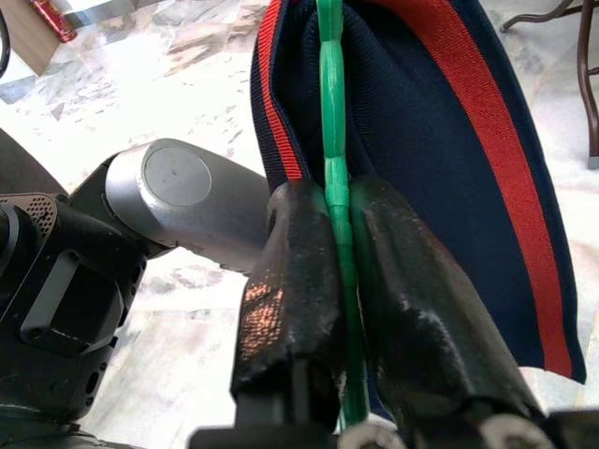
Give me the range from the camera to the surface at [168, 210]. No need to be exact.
26 cm.
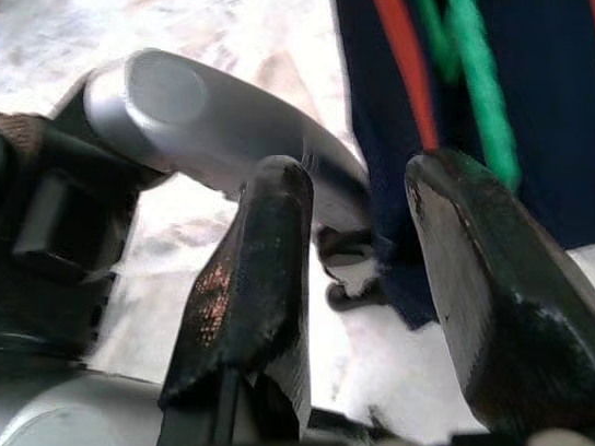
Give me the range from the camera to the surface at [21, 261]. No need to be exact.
24 cm.
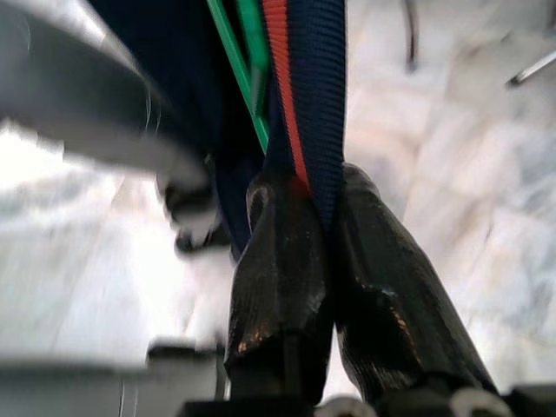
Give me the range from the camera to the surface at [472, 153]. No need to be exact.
88 cm.
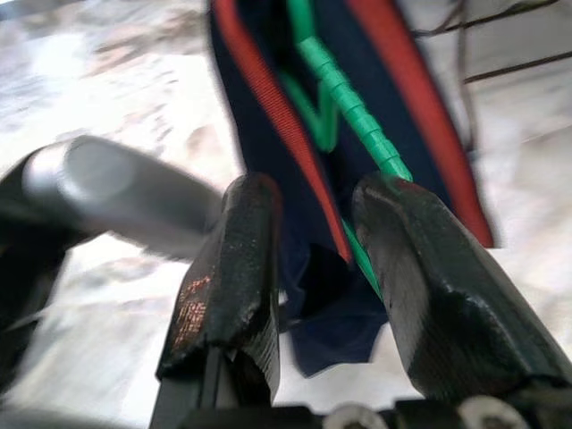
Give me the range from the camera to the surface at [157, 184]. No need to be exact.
34 cm.
